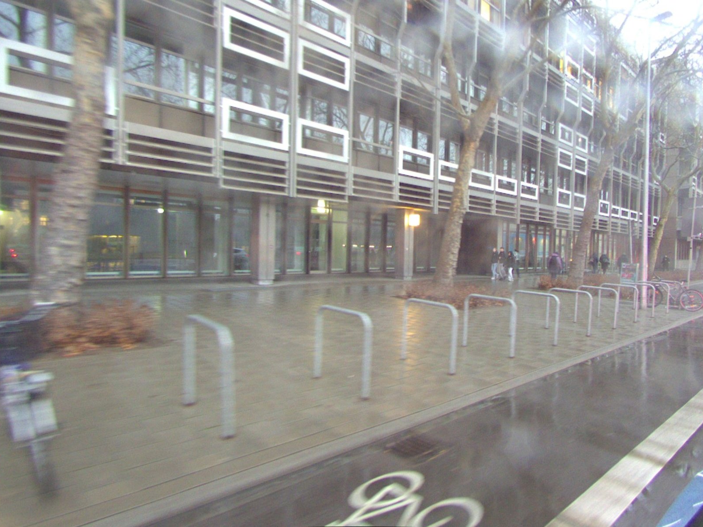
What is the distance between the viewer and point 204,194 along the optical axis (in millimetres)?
16569

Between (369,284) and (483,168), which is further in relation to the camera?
(483,168)

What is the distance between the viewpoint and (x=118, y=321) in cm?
645

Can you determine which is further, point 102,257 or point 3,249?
point 102,257

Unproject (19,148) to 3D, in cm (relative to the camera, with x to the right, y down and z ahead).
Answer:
(-710, -238, 947)

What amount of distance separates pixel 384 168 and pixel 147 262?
49.0 ft

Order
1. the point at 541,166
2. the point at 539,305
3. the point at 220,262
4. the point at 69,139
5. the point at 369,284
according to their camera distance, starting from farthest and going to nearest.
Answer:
the point at 541,166, the point at 220,262, the point at 369,284, the point at 539,305, the point at 69,139

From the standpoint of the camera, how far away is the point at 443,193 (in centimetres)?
1927

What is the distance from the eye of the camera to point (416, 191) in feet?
64.8

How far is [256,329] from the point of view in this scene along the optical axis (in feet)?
25.1

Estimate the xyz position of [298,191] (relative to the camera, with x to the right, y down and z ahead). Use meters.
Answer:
(-1.80, -2.35, 14.88)

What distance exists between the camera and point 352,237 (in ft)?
70.1

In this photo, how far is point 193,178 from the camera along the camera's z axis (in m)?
13.0

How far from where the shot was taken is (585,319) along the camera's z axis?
1033 centimetres

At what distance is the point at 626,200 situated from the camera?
39.7 metres

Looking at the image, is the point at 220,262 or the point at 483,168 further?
the point at 483,168

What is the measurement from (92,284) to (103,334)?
805cm

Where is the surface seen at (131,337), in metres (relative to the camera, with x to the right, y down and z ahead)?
(-3.14, 1.02, 6.32)

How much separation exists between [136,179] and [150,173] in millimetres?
1552

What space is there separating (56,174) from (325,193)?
10.4m

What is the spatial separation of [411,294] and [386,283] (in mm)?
4101

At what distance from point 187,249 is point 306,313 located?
40.7ft

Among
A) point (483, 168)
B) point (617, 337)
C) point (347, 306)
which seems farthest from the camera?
point (483, 168)
